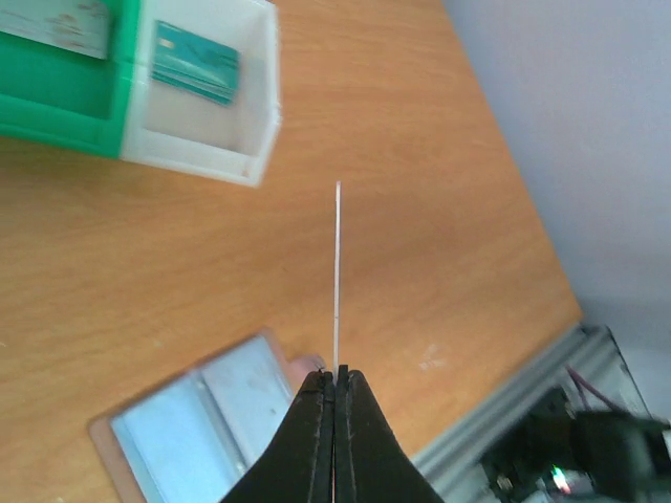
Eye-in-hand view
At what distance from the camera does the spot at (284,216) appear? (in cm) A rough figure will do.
43

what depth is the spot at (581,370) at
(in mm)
636

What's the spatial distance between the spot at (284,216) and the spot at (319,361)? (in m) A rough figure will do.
0.15

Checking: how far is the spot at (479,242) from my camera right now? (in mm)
598

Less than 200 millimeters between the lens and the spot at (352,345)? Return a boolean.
False

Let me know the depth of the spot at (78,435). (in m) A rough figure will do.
0.28

